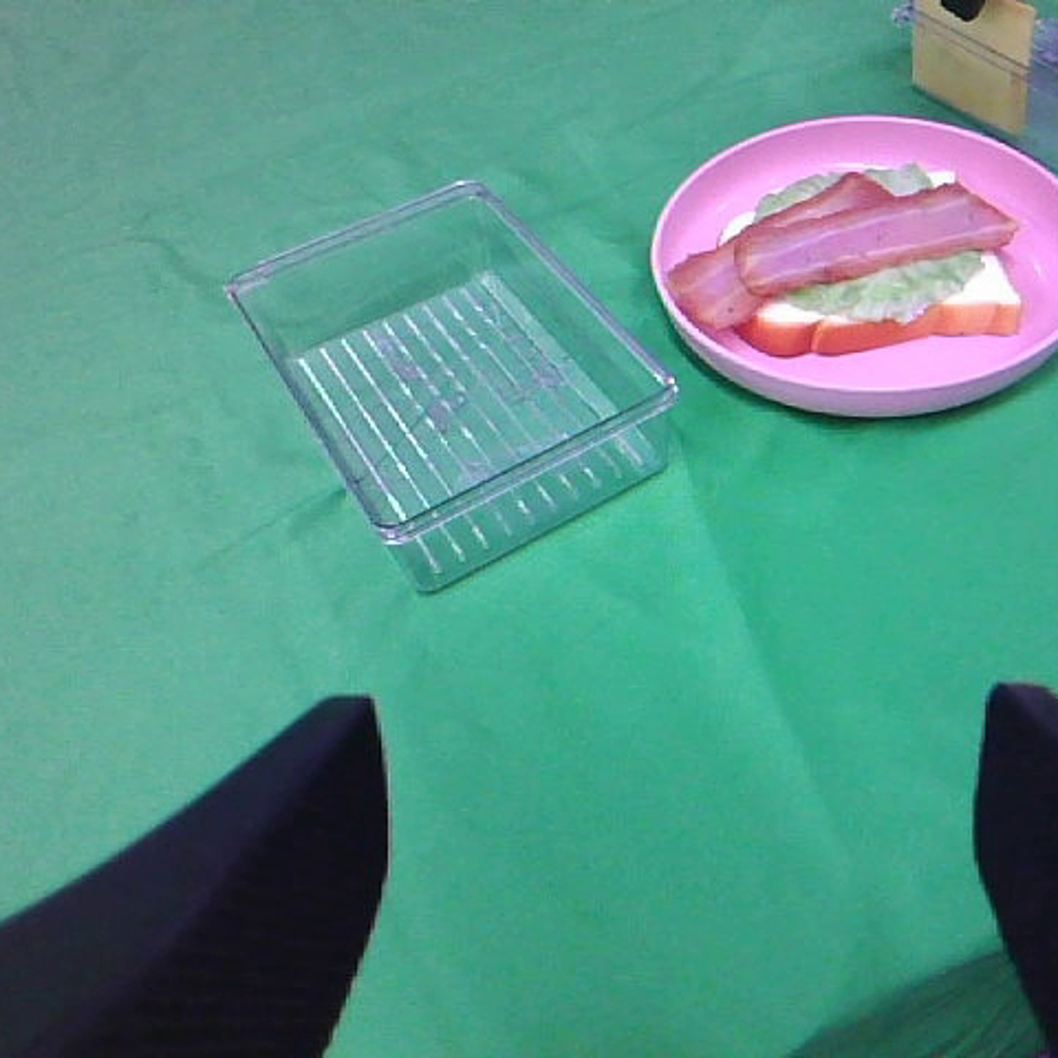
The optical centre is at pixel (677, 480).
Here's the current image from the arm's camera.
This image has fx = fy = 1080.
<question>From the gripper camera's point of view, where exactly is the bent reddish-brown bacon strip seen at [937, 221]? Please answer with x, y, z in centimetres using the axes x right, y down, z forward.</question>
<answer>(12.6, -12.5, 52.6)</answer>
